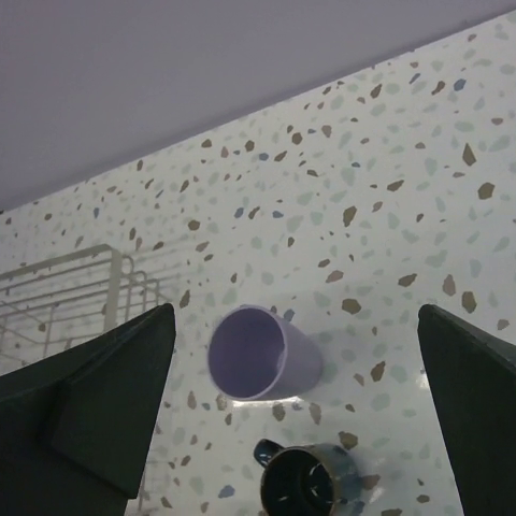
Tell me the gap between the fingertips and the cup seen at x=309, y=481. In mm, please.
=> 283
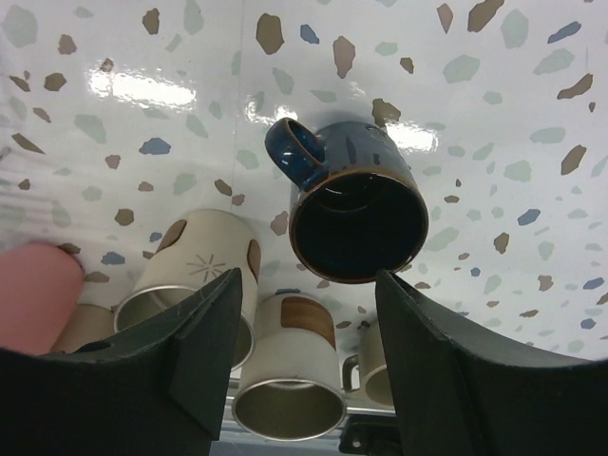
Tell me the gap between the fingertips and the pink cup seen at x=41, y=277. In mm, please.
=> 199
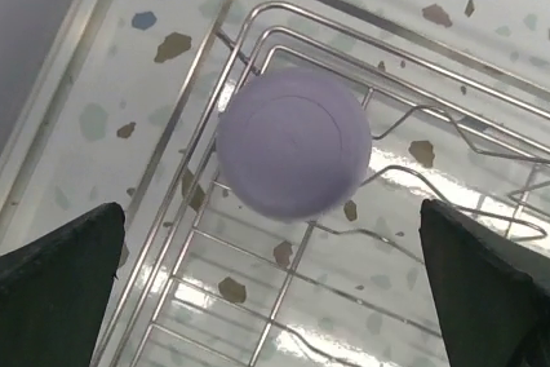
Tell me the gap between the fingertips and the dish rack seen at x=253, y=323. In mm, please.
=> 193
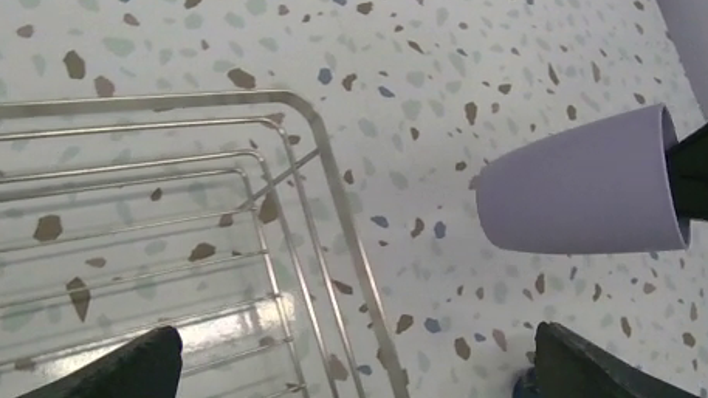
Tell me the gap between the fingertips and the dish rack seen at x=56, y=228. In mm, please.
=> 287
